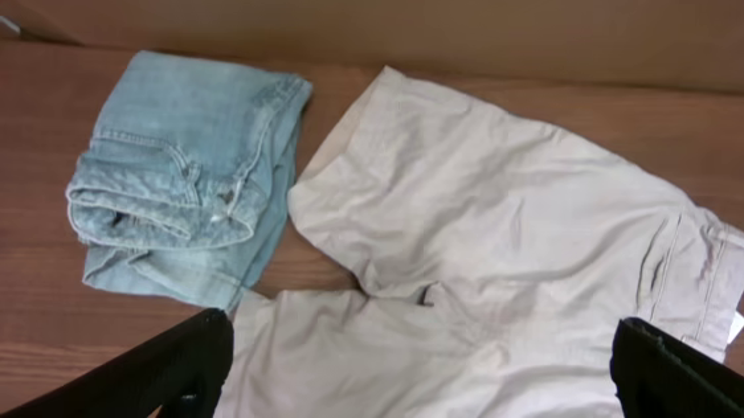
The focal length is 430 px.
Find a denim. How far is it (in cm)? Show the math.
Pixel: (183, 177)
Endpoints: (159, 294), (204, 59)
Apparent size = sqrt((204 - 159)^2 + (294 - 59)^2) = 239 px
Actual size ≈ 27.9 cm
Distance from the camera = focal length * actual size / apparent size = 430 * 27.9 / 239 = 50.2 cm
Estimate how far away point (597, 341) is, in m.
0.49
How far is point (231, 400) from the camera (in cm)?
44.6
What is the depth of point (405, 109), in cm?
56.6
